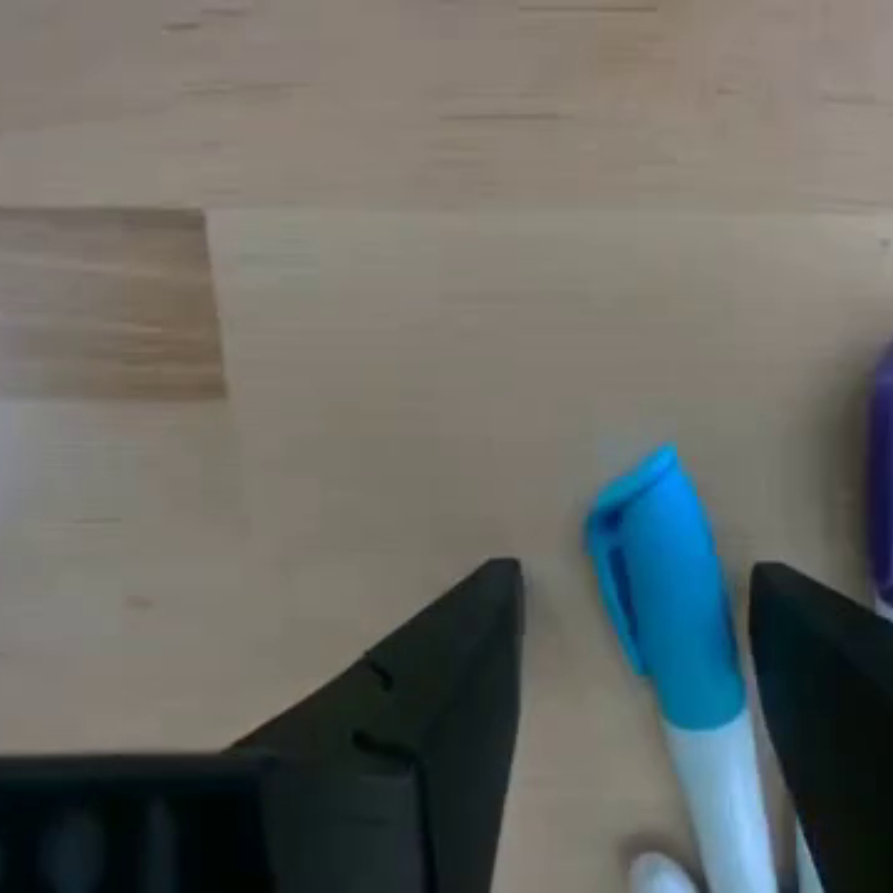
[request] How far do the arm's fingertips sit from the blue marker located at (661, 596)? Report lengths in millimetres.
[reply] About 10mm straight-line.
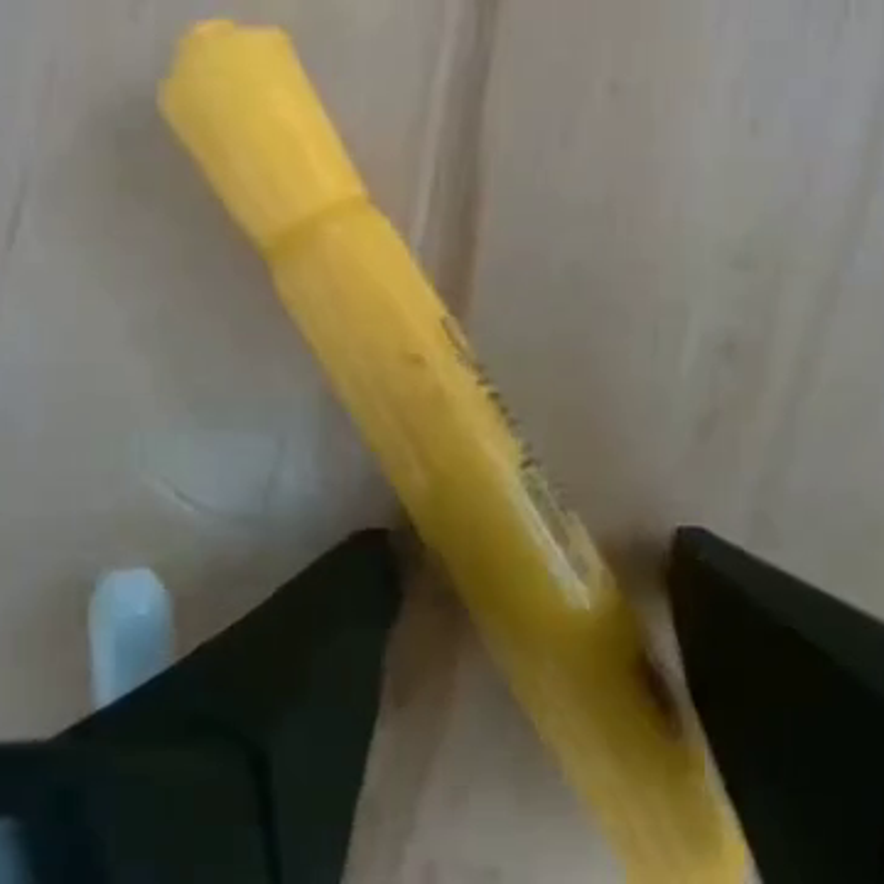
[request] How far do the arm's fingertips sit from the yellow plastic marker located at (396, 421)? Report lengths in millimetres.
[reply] About 36mm straight-line.
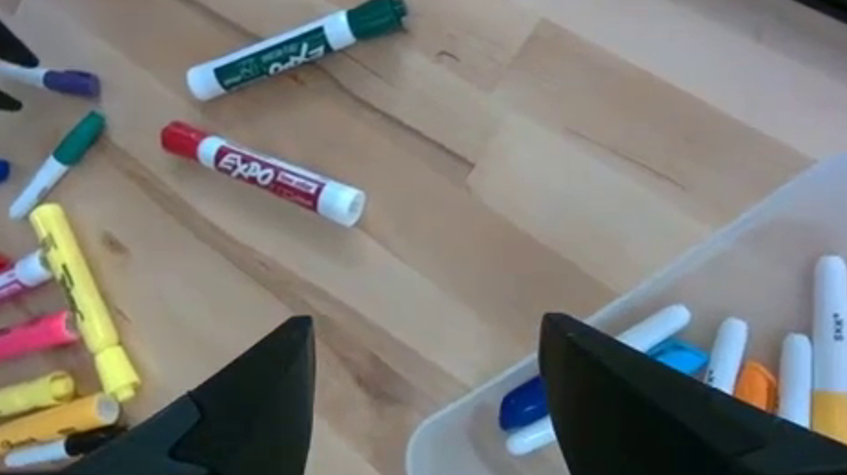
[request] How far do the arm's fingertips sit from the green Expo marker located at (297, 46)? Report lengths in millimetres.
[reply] About 227mm straight-line.
